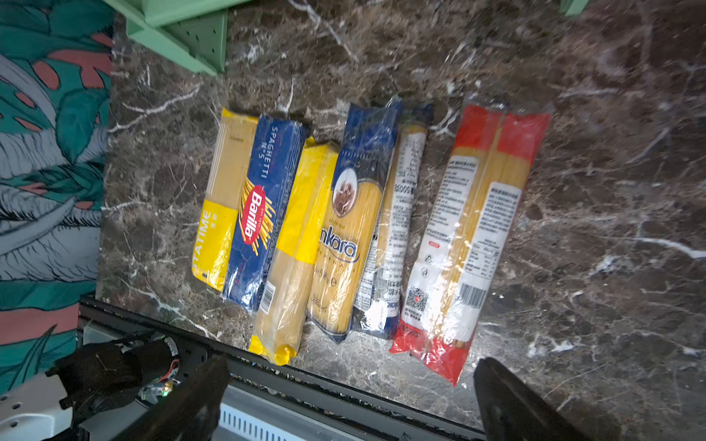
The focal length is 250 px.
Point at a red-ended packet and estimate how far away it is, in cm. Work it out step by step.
Pixel: (498, 140)
Opposite edges: (421, 360), (507, 114)
Apparent span = √((507 - 421)² + (360 - 114)²) = 261 px
Real span ≈ 26.7 cm
Depth = focal length × real span / apparent span = 250 × 26.7 / 261 = 25.6 cm
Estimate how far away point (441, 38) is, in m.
0.310
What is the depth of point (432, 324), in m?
0.282
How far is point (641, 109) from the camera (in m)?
0.244
